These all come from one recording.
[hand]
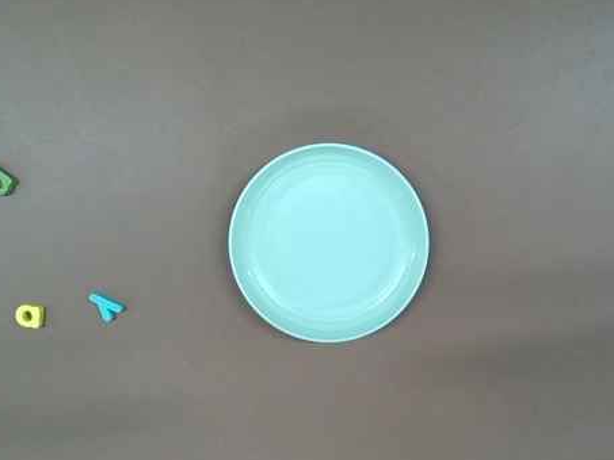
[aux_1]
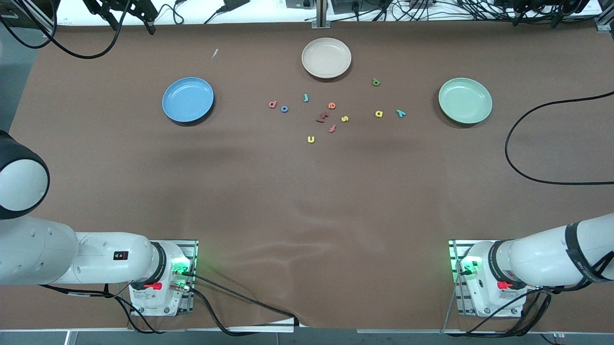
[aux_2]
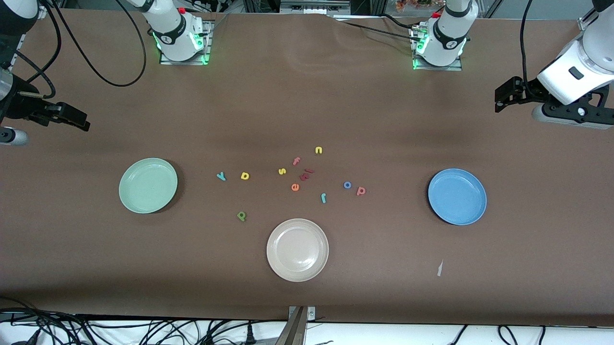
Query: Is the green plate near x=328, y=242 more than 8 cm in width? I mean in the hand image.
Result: yes
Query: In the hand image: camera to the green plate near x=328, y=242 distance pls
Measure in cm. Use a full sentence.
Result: The estimated depth of the green plate near x=328, y=242 from the camera is 53.8 cm.
